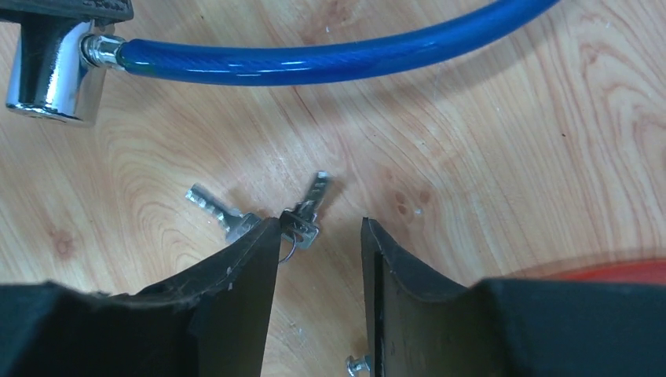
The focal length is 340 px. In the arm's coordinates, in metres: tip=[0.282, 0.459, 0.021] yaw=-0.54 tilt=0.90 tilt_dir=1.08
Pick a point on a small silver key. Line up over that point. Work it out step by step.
Small silver key: at (299, 225)
Spot straight below the gripper: (316, 226)
Error right in the picture: about -0.008 m
Error up in the picture: about 0.001 m
Picture right, in the arm's axes = (cos(yaw), sin(yaw)) = (cos(-0.54), sin(-0.54)) = (0.858, -0.514)
Picture up, in the arm's axes = (-sin(yaw), cos(yaw)) = (0.514, 0.858)
Move = error right * picture right + error up * picture up = -0.008 * (0.858, -0.514) + 0.001 * (0.514, 0.858) = (-0.006, 0.005) m
Goal = tip + move = (0.282, 0.459) + (-0.006, 0.005) = (0.276, 0.464) m
Length of the move = sqrt((-0.006)^2 + 0.005^2) = 0.008 m
Lined up already (within 0.02 m)? 0.008 < 0.02, so yes
